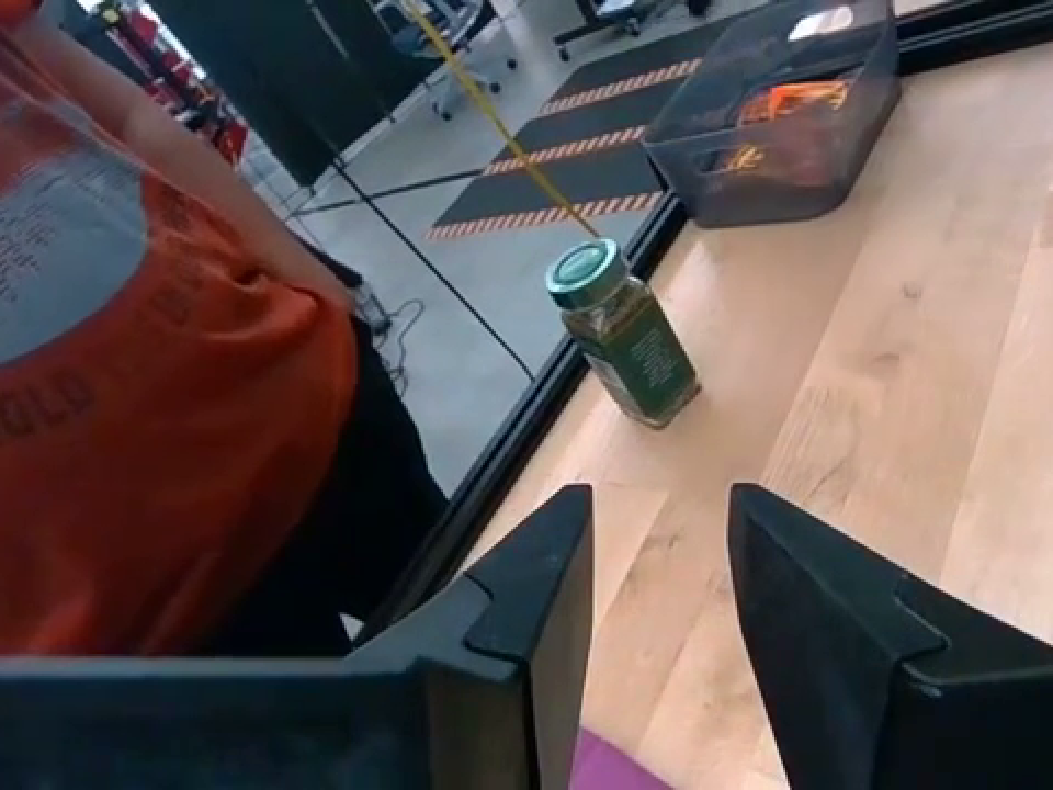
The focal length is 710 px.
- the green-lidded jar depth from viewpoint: 38.6 cm.
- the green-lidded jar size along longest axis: 11.3 cm.
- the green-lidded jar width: 4.7 cm.
